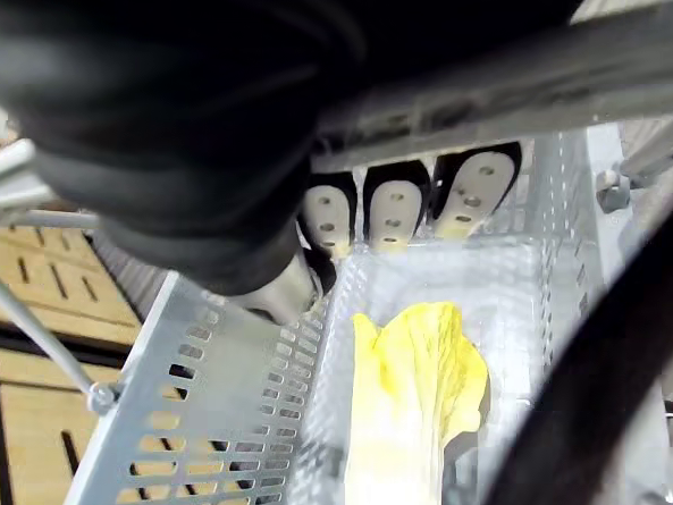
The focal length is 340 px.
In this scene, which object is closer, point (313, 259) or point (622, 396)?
point (313, 259)

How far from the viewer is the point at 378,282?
371mm

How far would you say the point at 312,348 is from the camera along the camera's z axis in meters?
0.355

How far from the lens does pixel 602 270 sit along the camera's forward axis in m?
0.154

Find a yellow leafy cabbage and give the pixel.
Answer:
(415,395)

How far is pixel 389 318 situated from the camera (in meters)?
0.348

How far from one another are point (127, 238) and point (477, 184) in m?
0.080

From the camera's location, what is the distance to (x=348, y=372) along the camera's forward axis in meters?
0.344

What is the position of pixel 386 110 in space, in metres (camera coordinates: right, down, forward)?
(0.009, -0.026, 0.064)

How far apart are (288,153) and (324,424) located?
1.065 ft

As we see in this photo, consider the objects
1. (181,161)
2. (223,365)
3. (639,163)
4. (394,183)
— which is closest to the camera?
(181,161)

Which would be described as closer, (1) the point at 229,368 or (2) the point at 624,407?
(2) the point at 624,407

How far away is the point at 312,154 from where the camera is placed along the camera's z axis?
2.88 inches

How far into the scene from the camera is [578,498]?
0.171 m

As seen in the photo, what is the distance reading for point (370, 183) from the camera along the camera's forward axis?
3.63 inches

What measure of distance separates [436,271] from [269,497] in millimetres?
259

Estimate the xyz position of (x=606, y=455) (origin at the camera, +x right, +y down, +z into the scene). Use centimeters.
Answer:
(12.5, 9.4, 15.8)

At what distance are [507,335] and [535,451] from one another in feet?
0.301
